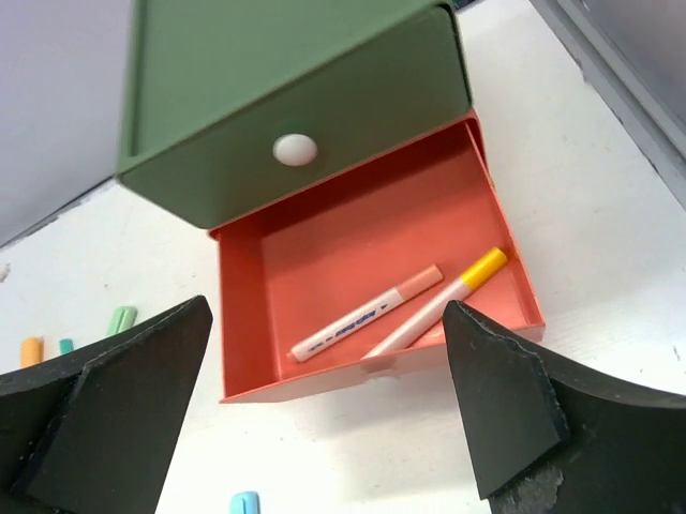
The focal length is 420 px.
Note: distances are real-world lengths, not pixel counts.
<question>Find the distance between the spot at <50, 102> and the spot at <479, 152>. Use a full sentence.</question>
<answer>The segment joining the spot at <50, 102> and the spot at <479, 152> has a length of 57.2 cm.</answer>
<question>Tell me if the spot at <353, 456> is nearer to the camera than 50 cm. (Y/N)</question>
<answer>Y</answer>
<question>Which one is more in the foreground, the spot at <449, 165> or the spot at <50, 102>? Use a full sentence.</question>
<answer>Of the two, the spot at <449, 165> and the spot at <50, 102>, the one nearest the camera is the spot at <449, 165>.</answer>
